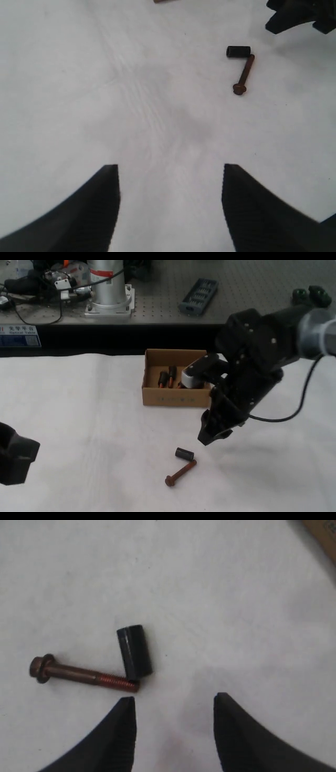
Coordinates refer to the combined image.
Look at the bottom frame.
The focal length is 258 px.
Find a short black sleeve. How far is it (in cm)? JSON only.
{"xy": [134, 651], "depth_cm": 16.3}
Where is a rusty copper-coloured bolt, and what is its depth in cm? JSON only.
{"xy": [84, 674], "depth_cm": 17.3}
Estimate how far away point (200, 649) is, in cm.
17.5
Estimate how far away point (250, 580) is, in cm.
17.1
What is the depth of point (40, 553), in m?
0.187
